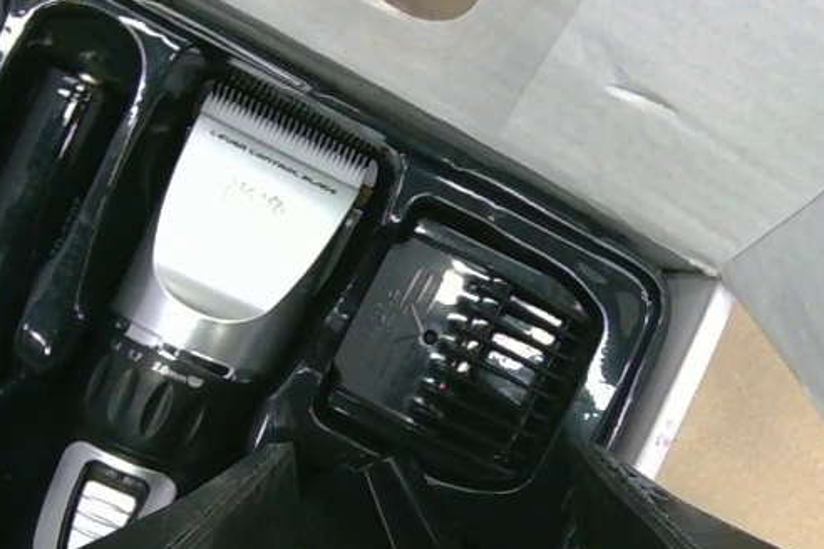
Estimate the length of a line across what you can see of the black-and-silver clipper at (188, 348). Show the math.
Real span ≈ 3.1 cm
Edges: (116, 316), (257, 379)
Span in pixels = √((257 − 116)² + (379 − 316)²) = 154 px
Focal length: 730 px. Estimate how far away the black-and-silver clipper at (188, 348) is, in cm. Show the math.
Distance from the camera = focal length × real span / span in pixels = 730 × 3.1 / 154 = 14.7 cm
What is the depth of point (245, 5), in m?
0.13
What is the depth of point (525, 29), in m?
0.12
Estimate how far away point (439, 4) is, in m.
0.12
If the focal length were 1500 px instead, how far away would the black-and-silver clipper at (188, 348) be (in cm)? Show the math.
Distance from the camera = focal length × real span / span in pixels = 1500 × 3.1 / 154 = 30.2 cm
